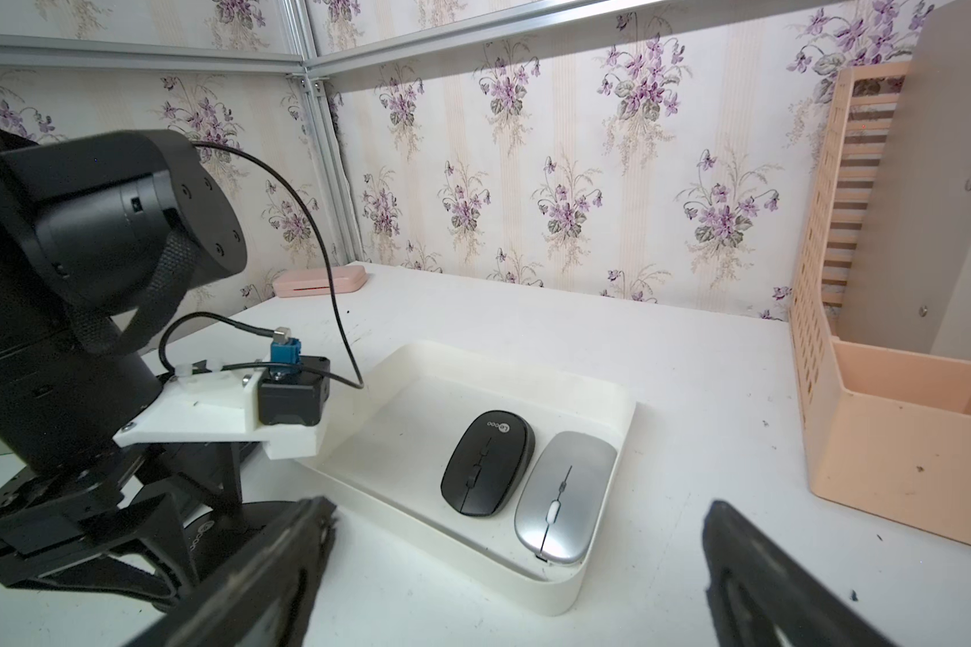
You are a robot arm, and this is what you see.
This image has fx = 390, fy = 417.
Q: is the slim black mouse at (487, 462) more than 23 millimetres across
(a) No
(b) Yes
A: (b) Yes
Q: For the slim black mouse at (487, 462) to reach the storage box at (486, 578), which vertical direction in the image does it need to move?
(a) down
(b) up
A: (a) down
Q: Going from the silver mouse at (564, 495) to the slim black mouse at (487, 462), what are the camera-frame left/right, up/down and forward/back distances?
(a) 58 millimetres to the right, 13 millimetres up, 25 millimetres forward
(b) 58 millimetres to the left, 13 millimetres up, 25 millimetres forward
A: (b) 58 millimetres to the left, 13 millimetres up, 25 millimetres forward
